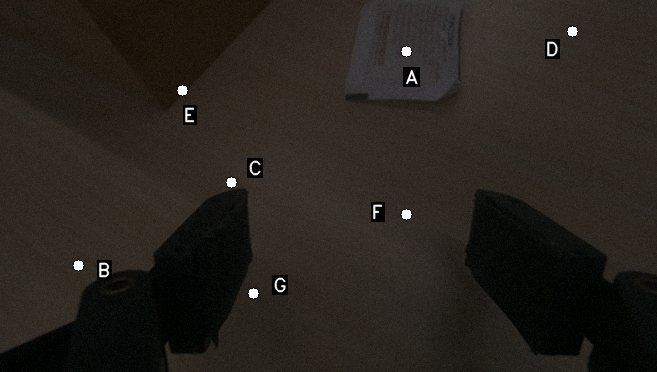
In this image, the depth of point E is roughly 15.9 centimetres.
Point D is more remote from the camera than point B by 3.0 centimetres.
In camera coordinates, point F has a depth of 12.4 centimetres.
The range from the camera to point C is 13.7 centimetres.
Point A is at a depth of 15.2 centimetres.
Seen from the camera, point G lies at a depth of 11.6 centimetres.
